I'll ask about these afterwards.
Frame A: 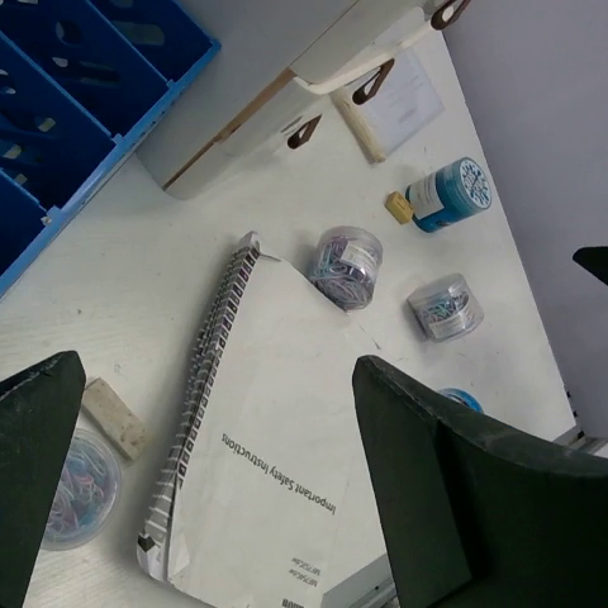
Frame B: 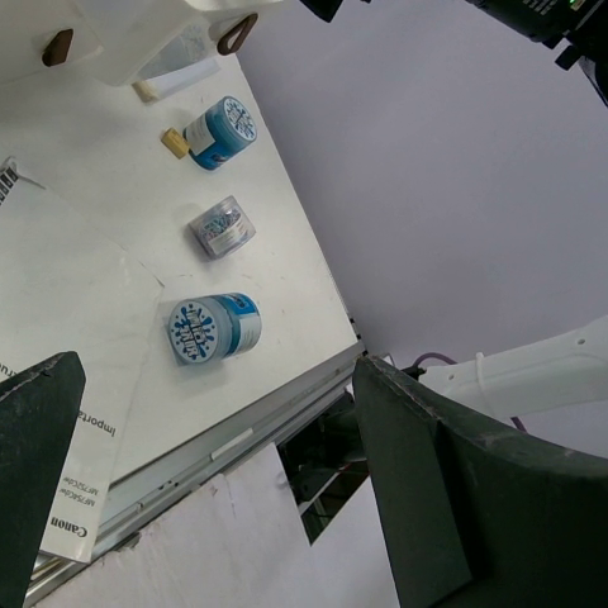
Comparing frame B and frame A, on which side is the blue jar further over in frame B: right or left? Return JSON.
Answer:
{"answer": "left"}
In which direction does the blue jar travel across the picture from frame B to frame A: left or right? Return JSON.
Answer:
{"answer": "right"}
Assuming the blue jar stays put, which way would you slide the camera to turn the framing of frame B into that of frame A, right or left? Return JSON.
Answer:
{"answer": "left"}
